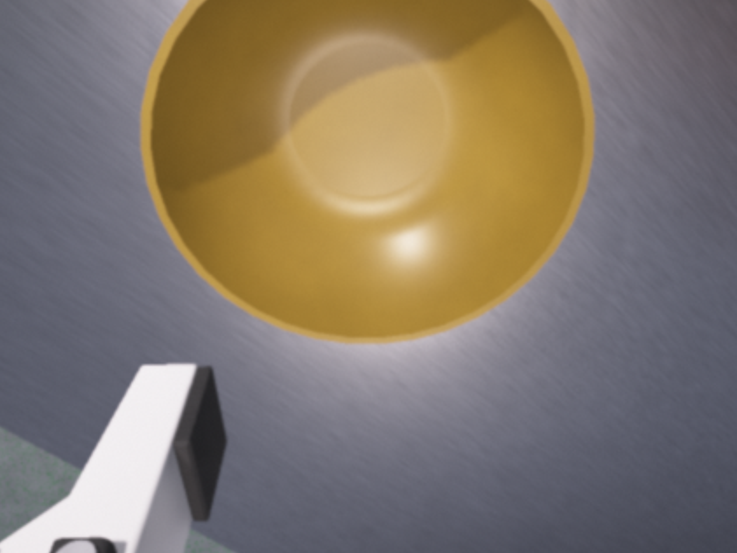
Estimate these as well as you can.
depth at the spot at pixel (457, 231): 24 centimeters
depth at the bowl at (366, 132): 23 centimeters
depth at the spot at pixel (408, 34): 21 centimeters
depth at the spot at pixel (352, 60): 22 centimeters
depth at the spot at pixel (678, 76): 23 centimeters
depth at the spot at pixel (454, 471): 34 centimeters
